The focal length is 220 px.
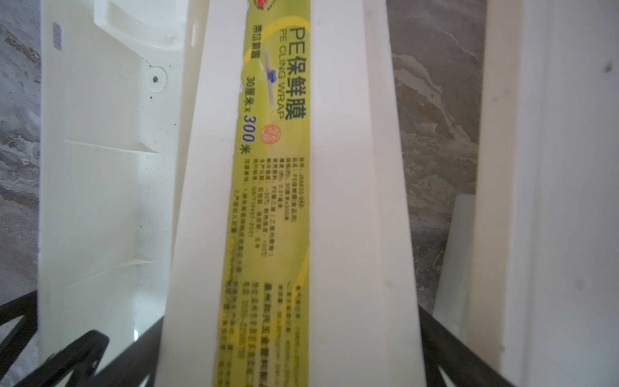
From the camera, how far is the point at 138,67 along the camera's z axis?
18.3 centimetres

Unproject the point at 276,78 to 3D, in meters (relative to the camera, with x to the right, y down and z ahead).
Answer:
(-0.008, -0.039, 0.081)

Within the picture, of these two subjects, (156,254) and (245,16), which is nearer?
(245,16)

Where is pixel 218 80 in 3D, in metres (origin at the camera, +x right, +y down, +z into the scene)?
(-0.030, -0.040, 0.083)

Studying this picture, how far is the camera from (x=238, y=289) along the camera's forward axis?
0.227 ft

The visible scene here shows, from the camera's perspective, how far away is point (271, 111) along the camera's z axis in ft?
0.259

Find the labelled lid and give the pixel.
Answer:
[344,201]

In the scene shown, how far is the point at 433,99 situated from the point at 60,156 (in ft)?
0.834

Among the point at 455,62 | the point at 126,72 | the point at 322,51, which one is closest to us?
the point at 322,51

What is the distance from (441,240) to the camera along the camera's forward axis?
6.05 inches

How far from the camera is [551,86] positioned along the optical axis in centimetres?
6.9

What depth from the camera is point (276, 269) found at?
0.069 metres

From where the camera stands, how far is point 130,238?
7.41 inches

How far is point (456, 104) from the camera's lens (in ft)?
0.491

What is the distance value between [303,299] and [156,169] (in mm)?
175

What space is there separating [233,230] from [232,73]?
0.055m

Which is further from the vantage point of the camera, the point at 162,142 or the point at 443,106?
the point at 162,142

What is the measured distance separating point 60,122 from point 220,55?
137mm
